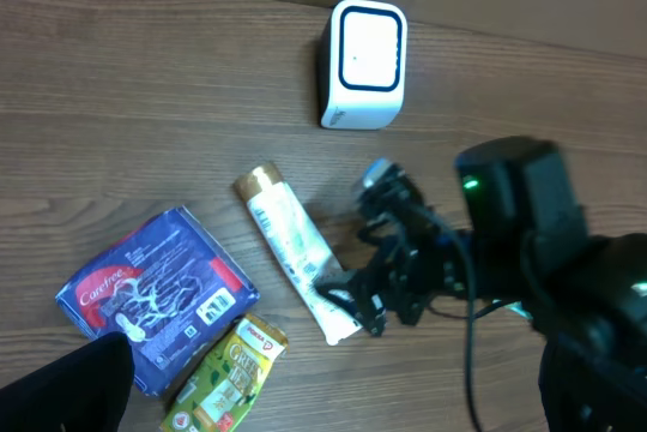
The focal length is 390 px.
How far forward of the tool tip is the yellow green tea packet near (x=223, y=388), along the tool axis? 0.185 meters
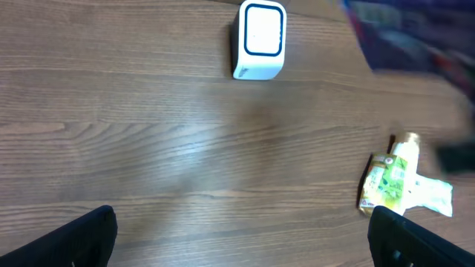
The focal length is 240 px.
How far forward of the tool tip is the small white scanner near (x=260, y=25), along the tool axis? 0.389 meters
